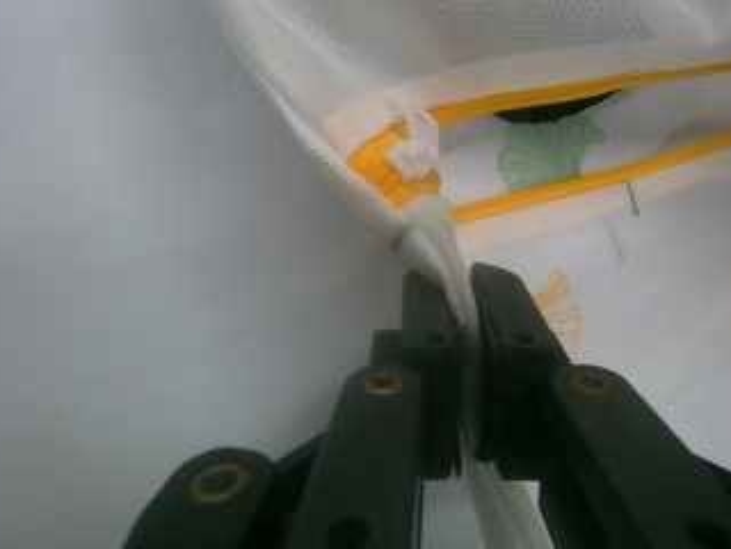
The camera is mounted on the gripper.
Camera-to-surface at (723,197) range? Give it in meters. 0.196 m.
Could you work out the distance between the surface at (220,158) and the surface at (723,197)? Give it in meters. 0.200 m.
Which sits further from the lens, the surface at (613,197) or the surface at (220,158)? The surface at (613,197).
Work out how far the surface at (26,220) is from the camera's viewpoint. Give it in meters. 0.116 m.
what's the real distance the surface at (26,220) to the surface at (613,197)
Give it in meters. 0.179 m.
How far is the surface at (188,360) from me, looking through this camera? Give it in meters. 0.121 m.
